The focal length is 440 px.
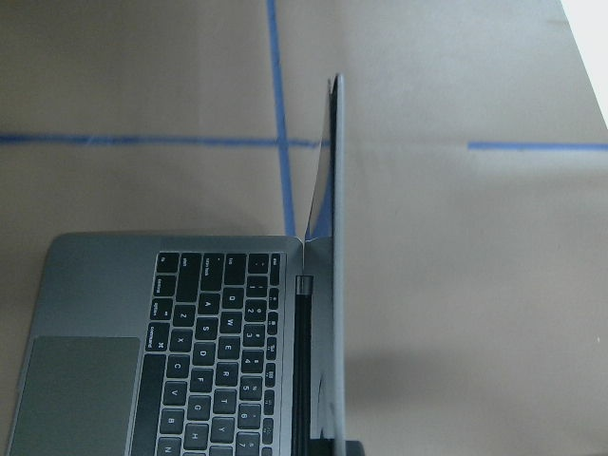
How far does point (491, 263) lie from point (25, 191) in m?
0.442

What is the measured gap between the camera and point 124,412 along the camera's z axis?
1.106ft

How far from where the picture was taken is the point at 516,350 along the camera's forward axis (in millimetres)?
421

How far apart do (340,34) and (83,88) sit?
0.282 metres

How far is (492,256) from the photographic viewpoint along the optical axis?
449 mm

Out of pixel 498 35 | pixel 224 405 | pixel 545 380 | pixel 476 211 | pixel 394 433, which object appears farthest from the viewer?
pixel 498 35

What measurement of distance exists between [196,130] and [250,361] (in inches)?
8.94

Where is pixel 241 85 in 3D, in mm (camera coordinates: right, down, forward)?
(-65, -151, 461)

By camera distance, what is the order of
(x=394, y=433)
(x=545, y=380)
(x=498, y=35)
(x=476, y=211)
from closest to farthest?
1. (x=394, y=433)
2. (x=545, y=380)
3. (x=476, y=211)
4. (x=498, y=35)

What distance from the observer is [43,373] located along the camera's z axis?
340 mm

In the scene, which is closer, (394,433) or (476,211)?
(394,433)

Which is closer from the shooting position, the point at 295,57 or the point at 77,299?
the point at 77,299

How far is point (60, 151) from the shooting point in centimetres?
40.3

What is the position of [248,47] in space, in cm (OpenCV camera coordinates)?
(-6.1, -19.9, 47.9)

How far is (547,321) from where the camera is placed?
1.431 feet

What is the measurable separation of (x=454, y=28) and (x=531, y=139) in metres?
0.167

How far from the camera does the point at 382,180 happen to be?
45.4cm

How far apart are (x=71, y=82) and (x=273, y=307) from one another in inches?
11.56

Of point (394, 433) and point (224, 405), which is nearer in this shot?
point (224, 405)

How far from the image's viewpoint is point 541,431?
0.399m

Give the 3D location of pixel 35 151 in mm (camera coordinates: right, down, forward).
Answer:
(-243, -71, 398)

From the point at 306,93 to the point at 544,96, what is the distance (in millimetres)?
295

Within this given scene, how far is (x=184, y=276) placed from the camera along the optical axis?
1.240ft
